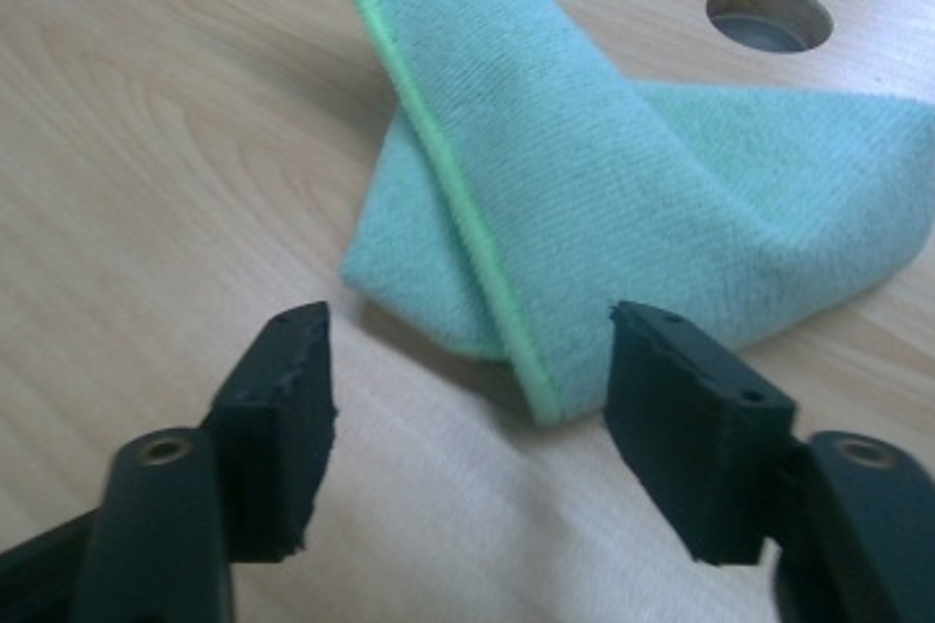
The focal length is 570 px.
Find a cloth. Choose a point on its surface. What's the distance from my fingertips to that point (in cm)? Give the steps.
Where the fingertips would meet: pixel (467, 343), depth ≈ 11.2 cm
Cloth: pixel (653, 167), depth ≈ 14.8 cm
Ahead = object depth - fingertip depth = 14.8 - 11.2 = 3.6 cm
Right of the fingertips ≈ 5.2 cm
Down from the fingertips ≈ -4.4 cm
Straight-line distance = sqrt(ahead^2 + right^2 + down^2) = sqrt(3.6^2 + 5.2^2 + (-4.4)^2) = 7.7 cm
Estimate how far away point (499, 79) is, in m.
0.165
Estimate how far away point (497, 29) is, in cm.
16.9
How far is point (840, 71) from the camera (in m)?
0.218
